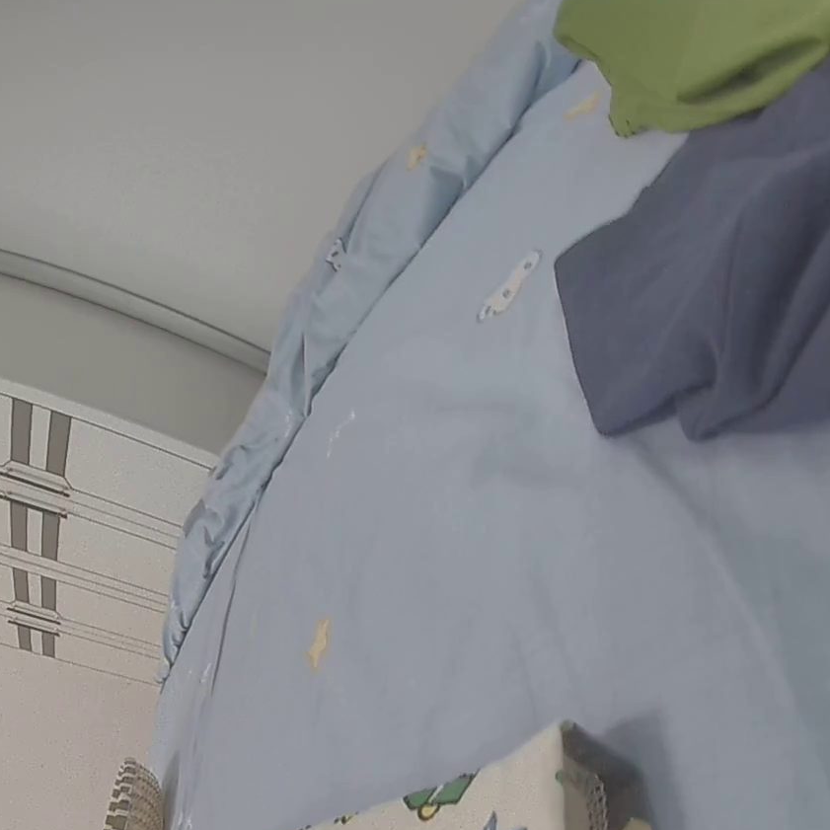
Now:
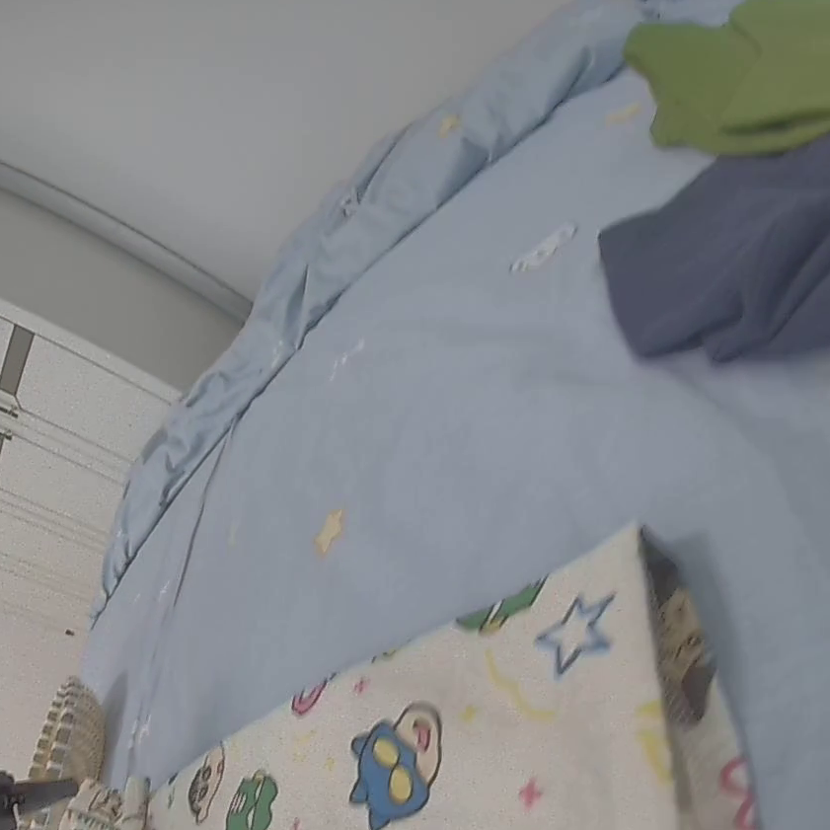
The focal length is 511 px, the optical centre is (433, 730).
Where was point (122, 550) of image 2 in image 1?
[178, 621]
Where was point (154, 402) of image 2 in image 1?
[199, 470]
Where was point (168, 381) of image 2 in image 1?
[207, 449]
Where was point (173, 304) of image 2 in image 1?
[204, 371]
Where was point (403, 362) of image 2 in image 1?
[383, 440]
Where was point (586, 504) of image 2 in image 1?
[540, 658]
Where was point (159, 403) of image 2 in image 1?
[203, 471]
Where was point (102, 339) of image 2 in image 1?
[138, 416]
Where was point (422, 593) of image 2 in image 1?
[386, 746]
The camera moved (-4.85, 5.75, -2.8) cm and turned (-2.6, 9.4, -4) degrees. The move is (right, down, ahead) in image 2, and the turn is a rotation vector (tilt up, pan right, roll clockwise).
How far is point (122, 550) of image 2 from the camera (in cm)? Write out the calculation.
Match in image 1: (178, 621)
Lens distortion: too large to triangulate
Depth ≈ 101.7 cm
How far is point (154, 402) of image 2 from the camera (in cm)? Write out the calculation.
Match in image 1: (199, 470)
Lens distortion: too large to triangulate
Depth ≈ 117.7 cm
